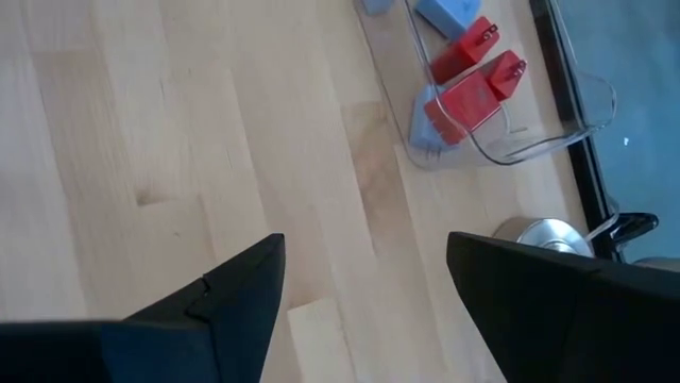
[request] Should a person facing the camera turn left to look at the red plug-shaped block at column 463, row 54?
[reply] Yes.
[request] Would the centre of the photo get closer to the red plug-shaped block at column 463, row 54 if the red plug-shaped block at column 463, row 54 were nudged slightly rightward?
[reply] No.
